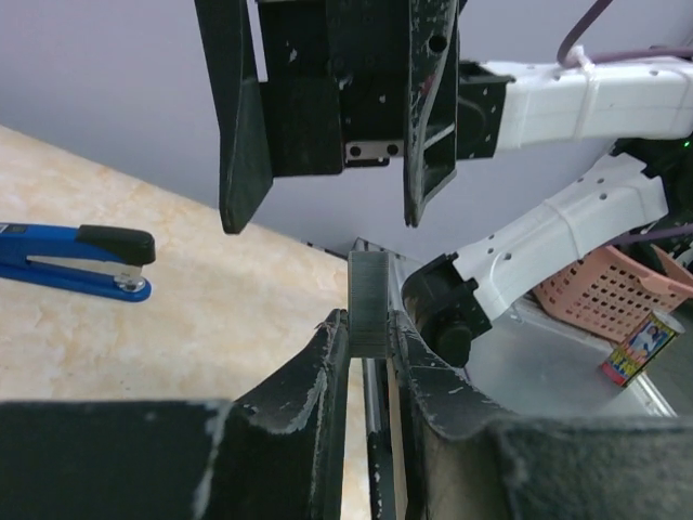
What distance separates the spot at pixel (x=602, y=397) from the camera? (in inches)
28.1in
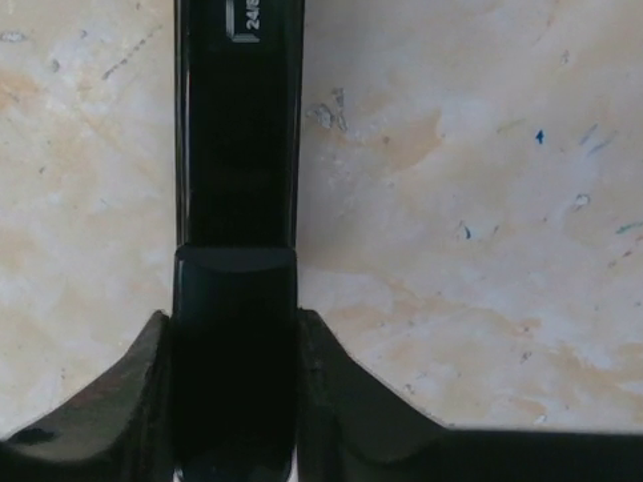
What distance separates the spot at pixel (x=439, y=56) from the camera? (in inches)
6.3in
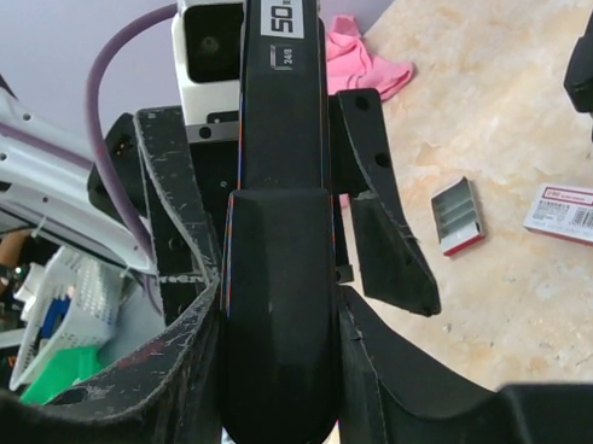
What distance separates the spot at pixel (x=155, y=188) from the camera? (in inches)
9.1in
